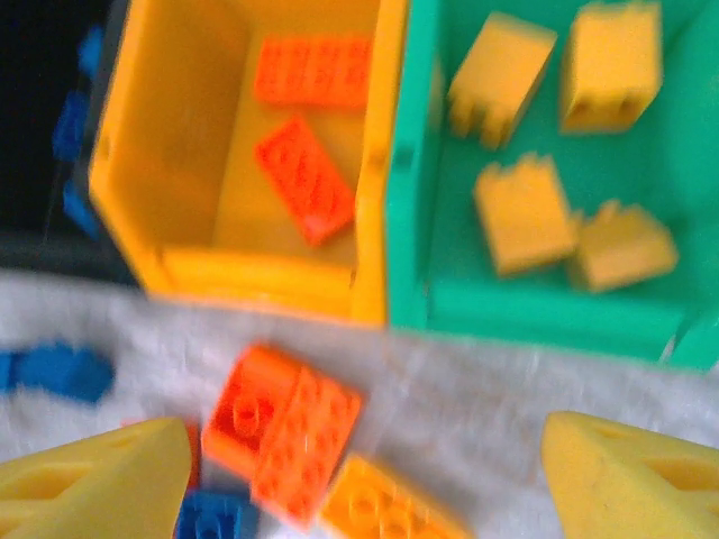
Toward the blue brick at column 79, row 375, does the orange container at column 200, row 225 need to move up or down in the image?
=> Down
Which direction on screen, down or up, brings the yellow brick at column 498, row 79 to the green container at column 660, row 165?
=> Down
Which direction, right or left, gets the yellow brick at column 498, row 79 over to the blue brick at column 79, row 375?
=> Left
